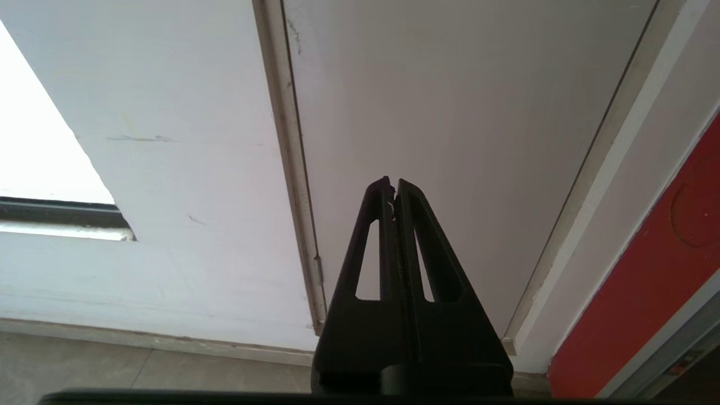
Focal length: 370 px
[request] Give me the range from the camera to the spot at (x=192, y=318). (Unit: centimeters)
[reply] The spot at (x=192, y=318) sits about 108.1 centimeters away.
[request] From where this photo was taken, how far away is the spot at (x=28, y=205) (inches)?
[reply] The camera is 36.8 inches from the spot at (x=28, y=205).
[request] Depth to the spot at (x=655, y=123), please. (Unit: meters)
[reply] Maybe 0.541 meters.
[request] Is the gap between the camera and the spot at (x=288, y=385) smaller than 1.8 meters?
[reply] yep
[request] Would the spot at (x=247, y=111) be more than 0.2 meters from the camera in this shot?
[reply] yep
